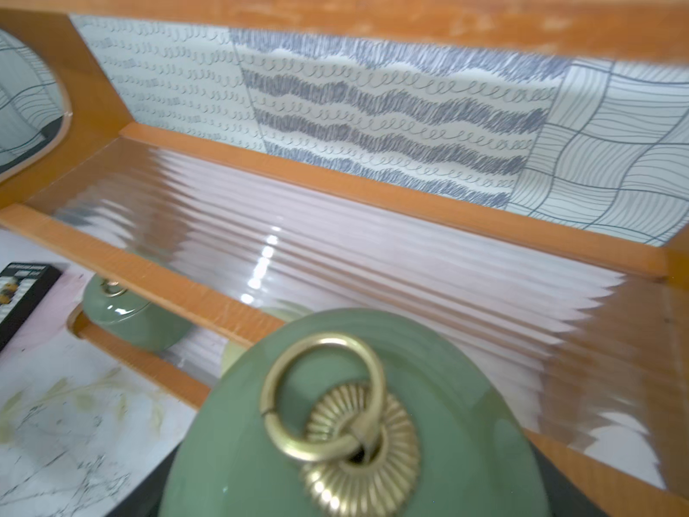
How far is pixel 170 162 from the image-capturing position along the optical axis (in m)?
0.276

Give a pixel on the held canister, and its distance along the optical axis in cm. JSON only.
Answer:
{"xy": [453, 394], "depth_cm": 6.0}

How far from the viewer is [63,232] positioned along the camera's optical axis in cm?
22.4

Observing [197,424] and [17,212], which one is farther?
[17,212]

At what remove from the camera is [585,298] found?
0.166 m

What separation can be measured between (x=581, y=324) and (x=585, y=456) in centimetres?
6.5

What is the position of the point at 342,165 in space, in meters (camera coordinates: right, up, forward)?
(-0.002, 0.146, 0.483)

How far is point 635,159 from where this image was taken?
1.000ft

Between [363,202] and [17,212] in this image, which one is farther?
[17,212]

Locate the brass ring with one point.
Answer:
(328, 344)

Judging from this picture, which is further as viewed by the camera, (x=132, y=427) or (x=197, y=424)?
(x=132, y=427)

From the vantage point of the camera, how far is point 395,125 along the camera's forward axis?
39.0 centimetres

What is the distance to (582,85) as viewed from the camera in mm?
279

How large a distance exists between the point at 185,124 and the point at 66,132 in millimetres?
340

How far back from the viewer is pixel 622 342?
0.495 feet

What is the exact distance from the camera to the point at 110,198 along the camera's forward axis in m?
0.252

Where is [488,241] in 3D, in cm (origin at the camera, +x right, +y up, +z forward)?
(9.7, 1.1, 19.3)

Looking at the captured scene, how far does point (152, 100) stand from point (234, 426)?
694mm

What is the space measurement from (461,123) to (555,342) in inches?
11.07
